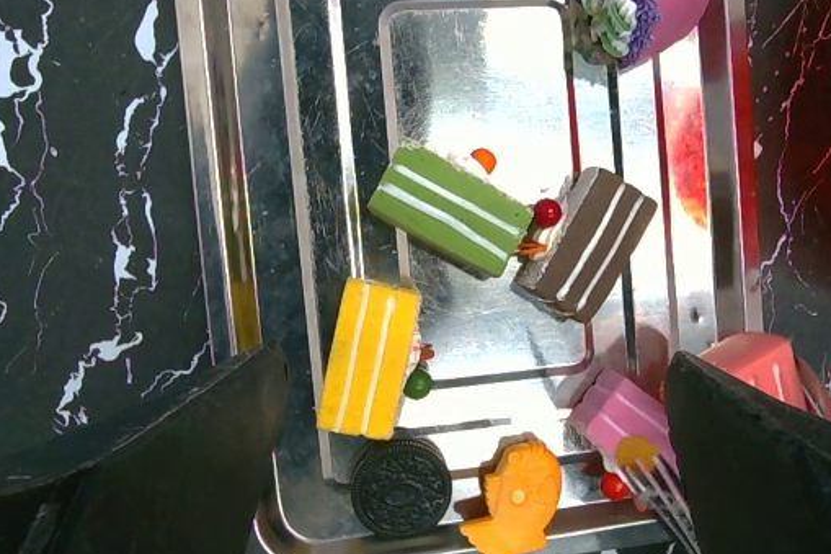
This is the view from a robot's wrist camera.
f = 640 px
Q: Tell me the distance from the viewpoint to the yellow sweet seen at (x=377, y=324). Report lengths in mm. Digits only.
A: 262
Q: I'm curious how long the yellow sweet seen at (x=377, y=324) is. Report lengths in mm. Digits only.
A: 62
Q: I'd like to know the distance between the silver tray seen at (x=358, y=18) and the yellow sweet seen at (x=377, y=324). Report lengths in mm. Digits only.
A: 139
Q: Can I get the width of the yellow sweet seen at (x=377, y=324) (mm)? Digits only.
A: 31
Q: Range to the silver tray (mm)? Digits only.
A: 287
